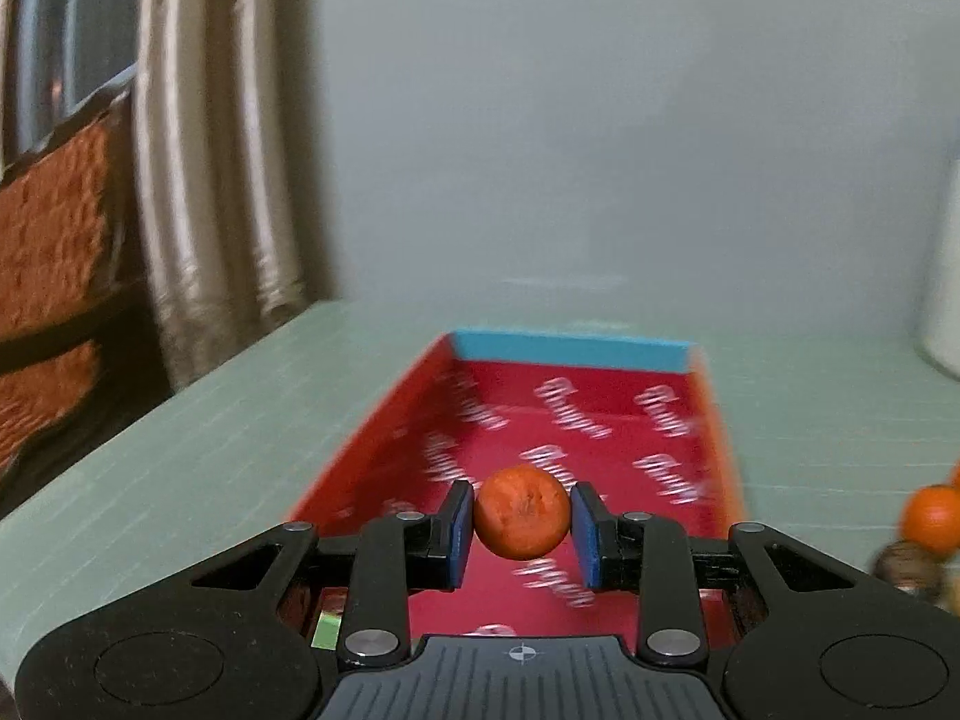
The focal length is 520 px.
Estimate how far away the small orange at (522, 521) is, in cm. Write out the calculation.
Real size ~ 2.6 cm
Edge pixels: (522, 464), (522, 561)
Size in the image = 561 - 464 = 97 px
Distance = focal length * real size / size in the image = 520 * 2.6 / 97 = 13.9 cm
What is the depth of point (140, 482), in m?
0.273
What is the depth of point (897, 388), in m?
0.362
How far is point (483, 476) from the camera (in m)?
0.290
